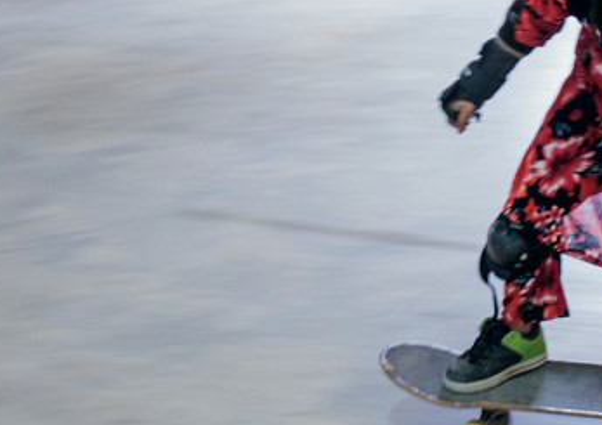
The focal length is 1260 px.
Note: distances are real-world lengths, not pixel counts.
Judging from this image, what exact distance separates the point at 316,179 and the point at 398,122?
18.1 inches

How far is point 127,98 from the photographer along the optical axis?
143 inches

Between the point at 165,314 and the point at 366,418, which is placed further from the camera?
the point at 165,314

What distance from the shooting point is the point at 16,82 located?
3859mm

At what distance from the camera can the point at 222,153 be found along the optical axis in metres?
3.10

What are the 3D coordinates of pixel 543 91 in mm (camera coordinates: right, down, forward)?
(672, -335, 3452)

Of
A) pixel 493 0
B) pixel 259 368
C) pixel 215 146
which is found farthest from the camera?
pixel 493 0

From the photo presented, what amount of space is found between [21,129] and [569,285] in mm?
1689

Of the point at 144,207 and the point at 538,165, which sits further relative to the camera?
the point at 144,207

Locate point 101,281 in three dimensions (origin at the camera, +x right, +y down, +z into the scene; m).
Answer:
(-0.38, 0.13, 2.43)

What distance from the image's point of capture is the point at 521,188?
169 cm

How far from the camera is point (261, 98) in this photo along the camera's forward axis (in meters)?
3.53

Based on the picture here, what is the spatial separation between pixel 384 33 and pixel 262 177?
140 cm

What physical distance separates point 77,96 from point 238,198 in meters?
1.06

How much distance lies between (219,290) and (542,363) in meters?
0.73

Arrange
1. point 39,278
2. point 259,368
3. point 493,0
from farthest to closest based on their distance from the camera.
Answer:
1. point 493,0
2. point 39,278
3. point 259,368

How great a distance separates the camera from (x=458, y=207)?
8.76 ft

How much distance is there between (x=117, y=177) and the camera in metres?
2.98

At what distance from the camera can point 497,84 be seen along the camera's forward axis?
169 cm

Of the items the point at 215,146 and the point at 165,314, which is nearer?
the point at 165,314

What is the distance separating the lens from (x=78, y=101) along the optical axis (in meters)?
3.62

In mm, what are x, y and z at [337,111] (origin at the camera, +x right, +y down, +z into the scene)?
(97, -268, 3359)

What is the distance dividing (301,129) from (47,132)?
26.5 inches
